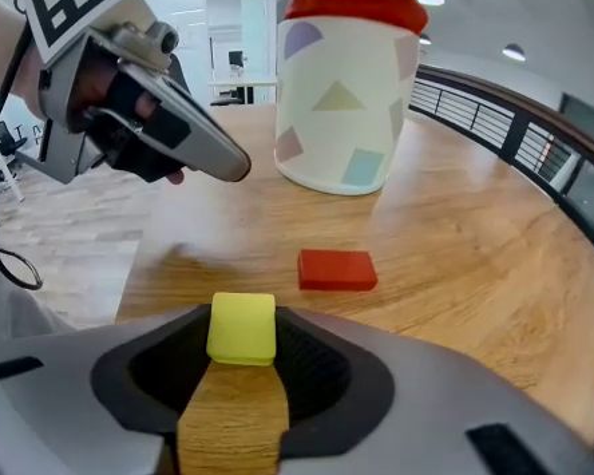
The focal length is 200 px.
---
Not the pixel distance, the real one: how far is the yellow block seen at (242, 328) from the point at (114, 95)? 0.159 meters.
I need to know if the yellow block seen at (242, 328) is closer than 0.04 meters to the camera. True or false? False.
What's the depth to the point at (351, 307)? 0.161 meters.
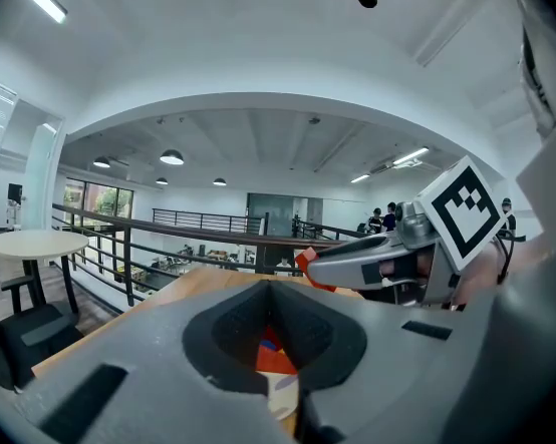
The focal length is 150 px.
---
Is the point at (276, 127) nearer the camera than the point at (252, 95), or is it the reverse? The point at (252, 95).
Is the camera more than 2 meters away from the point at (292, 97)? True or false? False.
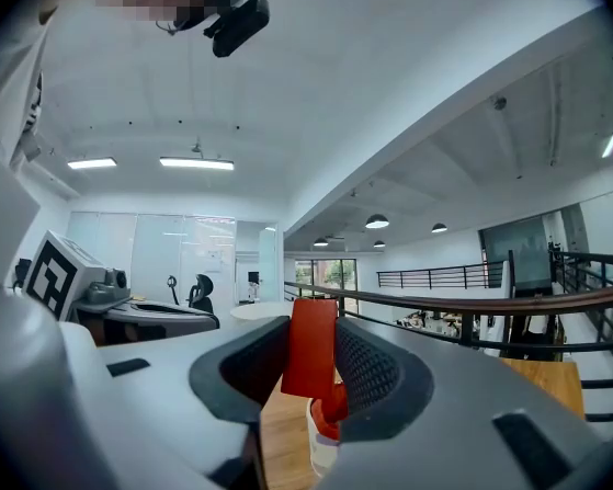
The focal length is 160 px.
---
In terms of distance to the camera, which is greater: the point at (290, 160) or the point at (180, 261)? The point at (290, 160).
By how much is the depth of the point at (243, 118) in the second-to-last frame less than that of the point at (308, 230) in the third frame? 3.328 meters.
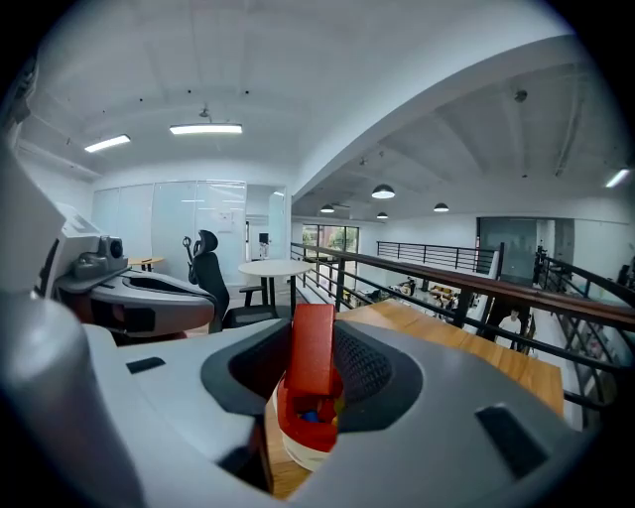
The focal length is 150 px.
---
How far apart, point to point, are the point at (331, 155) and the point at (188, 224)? 3.185 meters.
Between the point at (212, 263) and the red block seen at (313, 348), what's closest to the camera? The red block seen at (313, 348).
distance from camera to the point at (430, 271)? 0.772 meters.
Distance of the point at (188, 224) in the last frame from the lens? 2.700 meters.
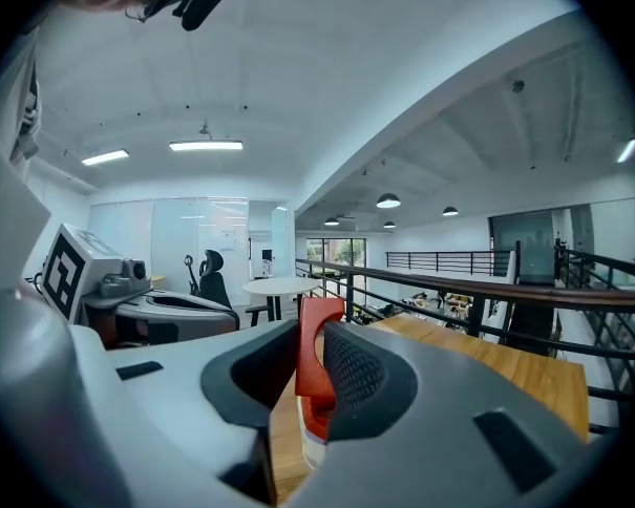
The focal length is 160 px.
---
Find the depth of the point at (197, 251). 2.873 meters.
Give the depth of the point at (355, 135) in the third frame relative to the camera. 1.449 meters.
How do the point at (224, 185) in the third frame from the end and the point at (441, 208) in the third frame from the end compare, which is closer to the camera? The point at (224, 185) in the third frame from the end.
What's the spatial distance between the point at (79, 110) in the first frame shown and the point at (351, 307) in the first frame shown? 0.237 meters.
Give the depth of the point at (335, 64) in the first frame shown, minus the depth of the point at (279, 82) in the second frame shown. -0.818 meters.
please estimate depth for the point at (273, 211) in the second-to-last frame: 4.003 meters.
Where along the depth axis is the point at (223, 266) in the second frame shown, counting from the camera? 1.134 meters.
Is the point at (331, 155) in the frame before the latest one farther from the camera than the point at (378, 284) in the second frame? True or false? True.
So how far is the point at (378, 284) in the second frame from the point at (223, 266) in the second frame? 1.175 meters.
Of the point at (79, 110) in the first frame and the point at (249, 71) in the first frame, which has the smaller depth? The point at (79, 110) in the first frame.
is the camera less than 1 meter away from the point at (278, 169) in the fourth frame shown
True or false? False.
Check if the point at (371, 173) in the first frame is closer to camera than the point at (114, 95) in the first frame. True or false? False.
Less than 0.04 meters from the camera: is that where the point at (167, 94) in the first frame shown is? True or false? False.
